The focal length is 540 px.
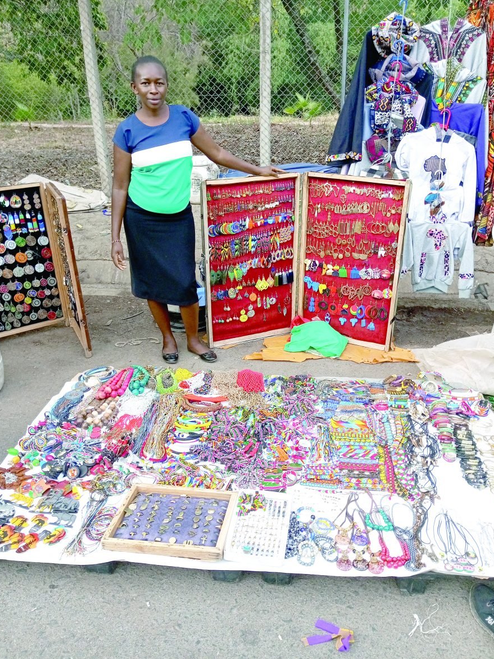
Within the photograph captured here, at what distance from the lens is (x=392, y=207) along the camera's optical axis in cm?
384

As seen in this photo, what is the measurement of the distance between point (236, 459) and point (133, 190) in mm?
1875

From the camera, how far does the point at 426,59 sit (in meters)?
4.05

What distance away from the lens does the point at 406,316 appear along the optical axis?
492 cm

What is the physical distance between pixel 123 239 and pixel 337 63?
10.7ft

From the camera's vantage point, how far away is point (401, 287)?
5305 millimetres

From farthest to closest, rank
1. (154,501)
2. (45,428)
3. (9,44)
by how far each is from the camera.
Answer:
(9,44) > (45,428) > (154,501)

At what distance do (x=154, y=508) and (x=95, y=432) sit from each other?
2.51 feet

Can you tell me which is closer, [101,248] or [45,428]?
[45,428]

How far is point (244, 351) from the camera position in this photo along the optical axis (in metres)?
4.31

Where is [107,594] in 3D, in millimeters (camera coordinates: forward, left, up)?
(2340, 602, -1140)

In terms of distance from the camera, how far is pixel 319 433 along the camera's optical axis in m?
3.12

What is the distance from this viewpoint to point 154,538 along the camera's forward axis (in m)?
2.40

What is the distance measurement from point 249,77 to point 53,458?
5014 mm

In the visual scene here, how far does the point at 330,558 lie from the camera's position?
2.34 meters

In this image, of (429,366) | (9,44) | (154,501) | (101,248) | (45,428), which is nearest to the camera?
(154,501)

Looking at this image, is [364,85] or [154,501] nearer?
[154,501]

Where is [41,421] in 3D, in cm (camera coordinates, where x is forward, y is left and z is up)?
(324, 122, -55)

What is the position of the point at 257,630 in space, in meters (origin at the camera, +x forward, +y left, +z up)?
(2.19, -0.04, -1.21)

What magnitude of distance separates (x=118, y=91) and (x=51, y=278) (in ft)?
13.0

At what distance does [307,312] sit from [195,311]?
98cm

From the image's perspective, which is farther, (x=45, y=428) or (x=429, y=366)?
(x=429, y=366)

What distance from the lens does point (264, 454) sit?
298 cm
